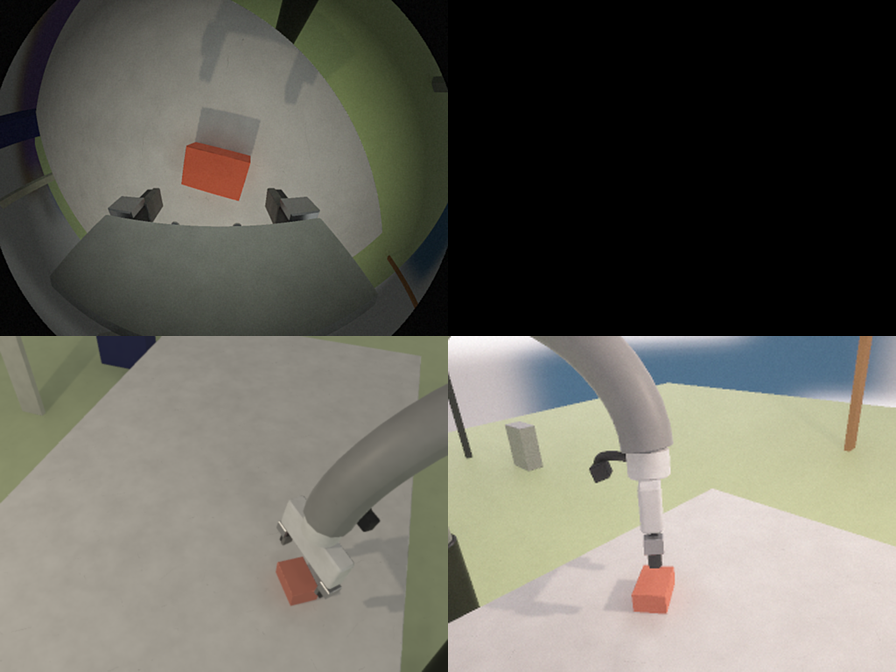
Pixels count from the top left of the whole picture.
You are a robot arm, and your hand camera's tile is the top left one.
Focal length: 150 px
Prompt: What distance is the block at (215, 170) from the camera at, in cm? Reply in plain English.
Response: In camera coordinates, the block at (215, 170) has a depth of 16.8 centimetres.

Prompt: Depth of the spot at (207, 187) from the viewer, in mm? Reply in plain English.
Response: The depth of the spot at (207, 187) is 176 millimetres.

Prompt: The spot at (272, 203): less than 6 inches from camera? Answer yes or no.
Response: Yes.

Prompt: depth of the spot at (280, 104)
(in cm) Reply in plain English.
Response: The spot at (280, 104) has a depth from the camera of 16.4 centimetres.

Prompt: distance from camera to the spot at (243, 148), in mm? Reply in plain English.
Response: The estimated depth of the spot at (243, 148) from the camera is 189 millimetres.

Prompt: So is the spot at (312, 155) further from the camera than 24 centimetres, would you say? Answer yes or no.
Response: No.

